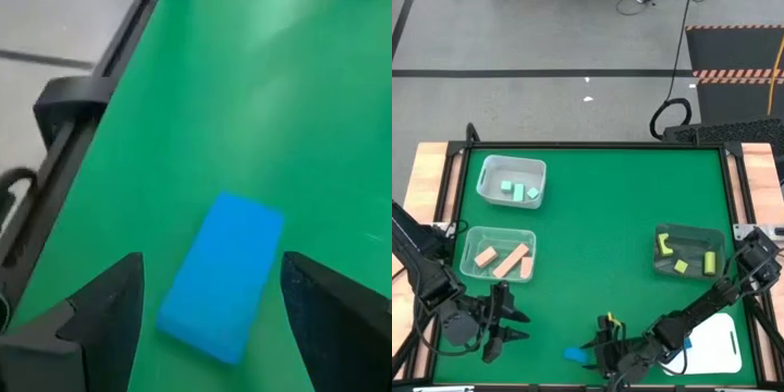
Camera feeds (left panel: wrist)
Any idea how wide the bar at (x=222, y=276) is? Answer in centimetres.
2.9 centimetres
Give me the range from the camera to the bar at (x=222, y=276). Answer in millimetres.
131 millimetres
